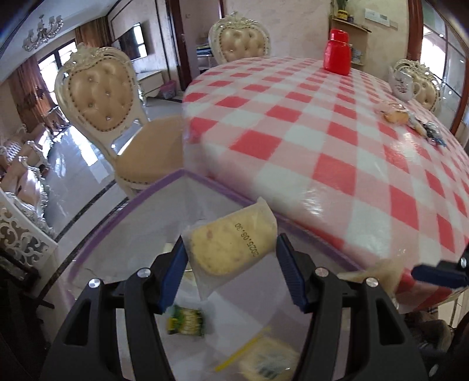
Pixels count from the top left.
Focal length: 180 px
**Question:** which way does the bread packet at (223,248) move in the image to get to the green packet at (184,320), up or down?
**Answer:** down

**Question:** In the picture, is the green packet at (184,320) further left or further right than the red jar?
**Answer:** left

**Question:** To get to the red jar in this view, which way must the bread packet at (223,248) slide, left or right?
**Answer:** right

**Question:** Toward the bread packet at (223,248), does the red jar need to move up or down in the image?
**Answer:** down

